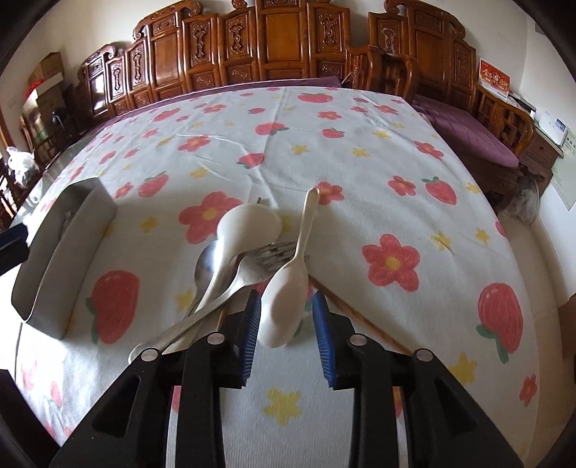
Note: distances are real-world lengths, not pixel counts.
[request] how far apart point column 467, row 230 and point column 340, row 352
Roughly is fine. Write numbers in words.
[reply] Nine inches
[request] distance camera point column 340, row 352
Roughly is fine. Write numbers in words.
[reply] Three inches
[request] Along the viewing direction, how far away is point column 182, row 94? Roughly is fine. Write numbers in words.
[reply] Thirty-nine inches
[request] What distance is point column 455, row 373 from the camera at? Roughly is fine. Write numbers in words.
[reply] Four inches
[request] Please estimate how far point column 455, row 373 lies from point column 364, row 314. Roughly is fine. Write numbers in words.
[reply] Four inches
